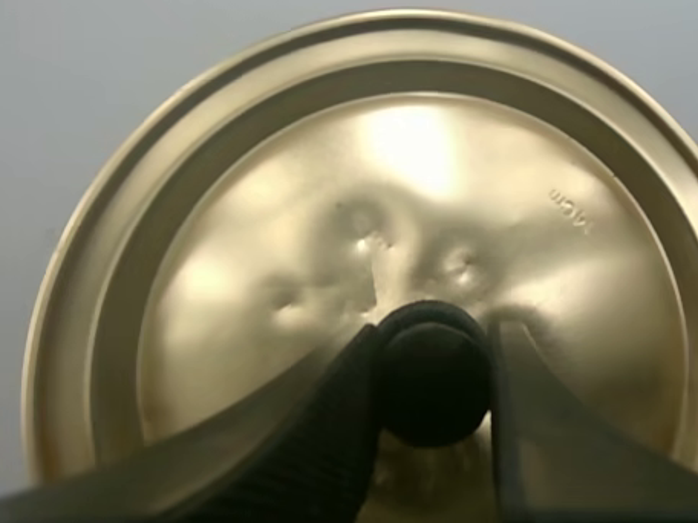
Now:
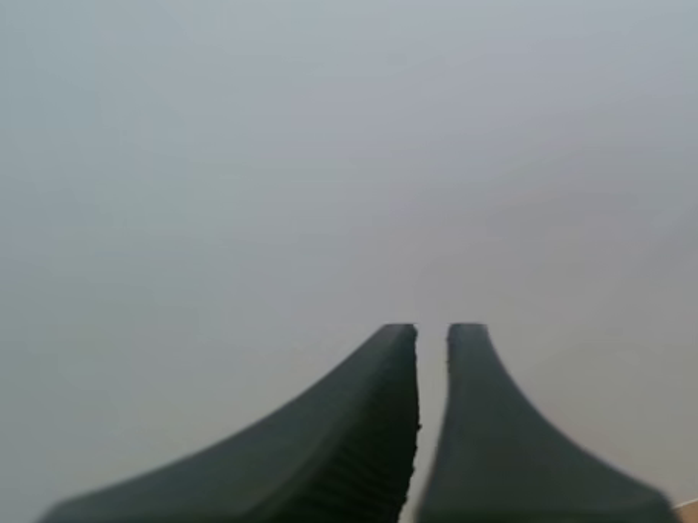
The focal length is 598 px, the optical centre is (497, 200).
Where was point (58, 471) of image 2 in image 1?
out of view
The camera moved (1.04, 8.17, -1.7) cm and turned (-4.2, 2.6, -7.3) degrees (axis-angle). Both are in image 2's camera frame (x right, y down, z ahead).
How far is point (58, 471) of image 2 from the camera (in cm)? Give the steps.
In image 1: out of view, so can't triangulate
Depth ≈ 43.1 cm
